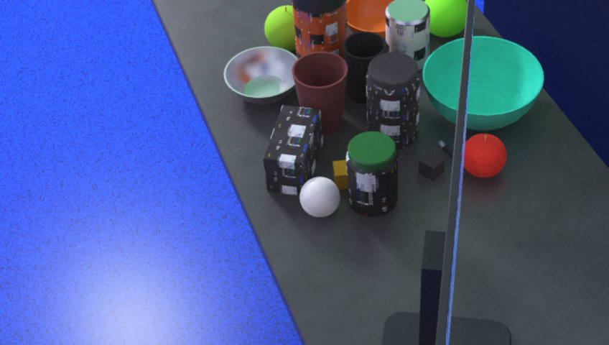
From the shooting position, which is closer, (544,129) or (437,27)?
(544,129)

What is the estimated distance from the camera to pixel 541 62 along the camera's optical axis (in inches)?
85.30

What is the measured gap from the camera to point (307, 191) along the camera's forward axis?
4.999 feet

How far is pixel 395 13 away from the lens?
1.709 m

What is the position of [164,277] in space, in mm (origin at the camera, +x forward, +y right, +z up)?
(2388, -322, -242)

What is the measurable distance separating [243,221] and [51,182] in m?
0.518

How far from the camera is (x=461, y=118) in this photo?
104.9 cm

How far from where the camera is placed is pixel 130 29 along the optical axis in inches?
119.47

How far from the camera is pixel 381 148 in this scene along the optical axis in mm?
1487

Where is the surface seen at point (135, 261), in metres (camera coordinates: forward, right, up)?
(2.427, -0.396, -0.208)

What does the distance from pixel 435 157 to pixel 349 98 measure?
0.715 ft

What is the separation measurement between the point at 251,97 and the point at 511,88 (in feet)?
1.402

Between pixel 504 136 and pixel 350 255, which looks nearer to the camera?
pixel 350 255

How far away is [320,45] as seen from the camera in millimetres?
1693

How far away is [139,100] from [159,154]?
0.224 metres

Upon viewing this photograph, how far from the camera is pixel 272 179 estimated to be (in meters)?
1.577

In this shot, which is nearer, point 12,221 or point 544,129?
point 544,129
